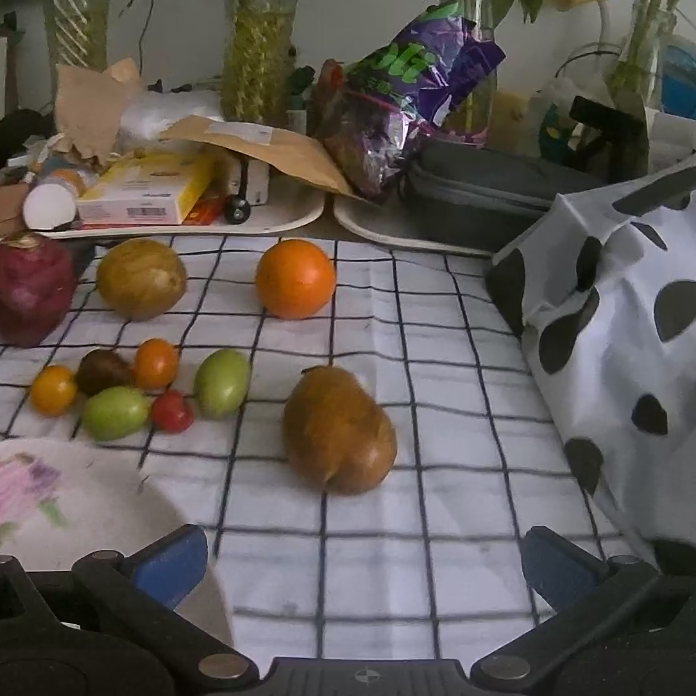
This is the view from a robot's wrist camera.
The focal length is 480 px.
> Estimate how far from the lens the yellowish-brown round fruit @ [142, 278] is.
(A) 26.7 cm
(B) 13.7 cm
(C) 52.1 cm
A
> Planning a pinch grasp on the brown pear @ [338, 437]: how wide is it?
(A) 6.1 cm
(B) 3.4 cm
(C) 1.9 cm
A
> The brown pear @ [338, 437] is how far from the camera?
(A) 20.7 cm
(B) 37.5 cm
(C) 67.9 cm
A
